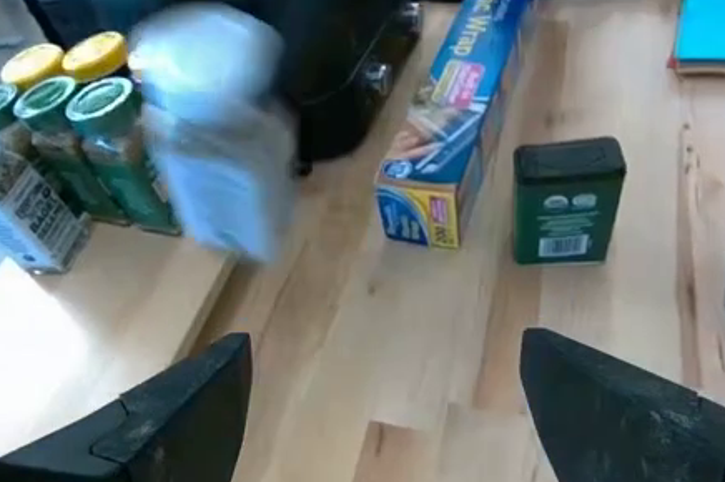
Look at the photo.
Query: For alignment with the white-lidded jar located at [0, 191], is a left correction of the hand required?
A. No
B. Yes
Result: B. Yes
Query: For alignment with the green-lidded jar located at [103, 107], is a left correction of the hand required?
A. Yes
B. No
Result: A. Yes
Query: For alignment with the plastic-wrap box located at [439, 155], is a left correction of the hand required?
A. Yes
B. No
Result: B. No
Query: Along the approach axis only, how far from the fingertips to the plastic-wrap box located at [439, 155]?
A. 0.588 m
B. 0.274 m
Result: B. 0.274 m
Query: In the wrist camera, up or down from the end effector centerline, how far is the green-lidded jar located at [103, 107]?
A. up by 0.032 m
B. down by 0.032 m
Result: A. up by 0.032 m
Query: Tell me the along-axis distance from the gripper's tips to the green-lidded jar located at [103, 107].
A. 0.246 m
B. 0.126 m
Result: A. 0.246 m
Query: Would moving the gripper 0.12 m in its pointing direction leave it still before the white-lidded jar located at [0, 191]?
A. Yes
B. No
Result: A. Yes
